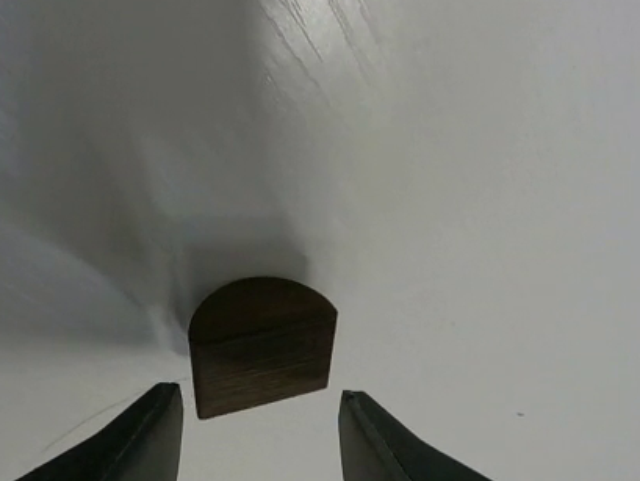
### Check whether the width of the dark brown block is under 4.8cm.
yes

